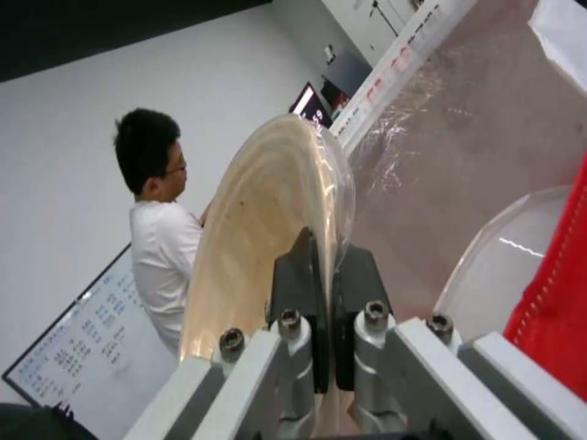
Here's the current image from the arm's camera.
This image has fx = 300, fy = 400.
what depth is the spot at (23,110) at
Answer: Approx. 2.30 metres.
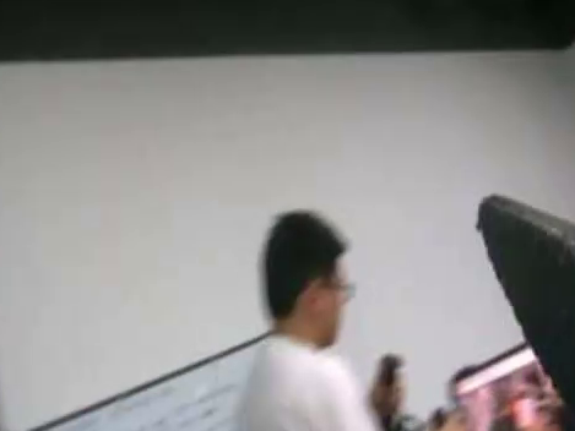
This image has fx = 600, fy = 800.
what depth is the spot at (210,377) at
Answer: Approx. 2.68 metres.
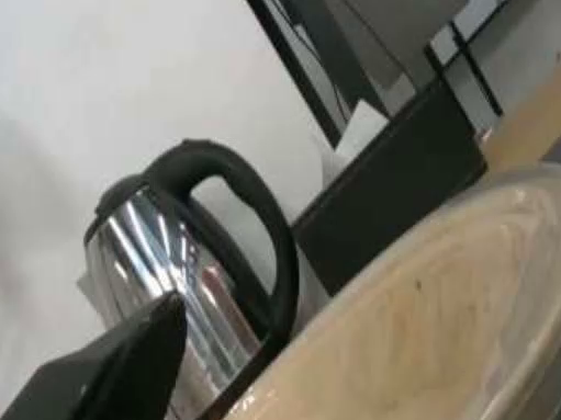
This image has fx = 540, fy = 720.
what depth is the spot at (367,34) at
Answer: Approx. 1.89 metres.
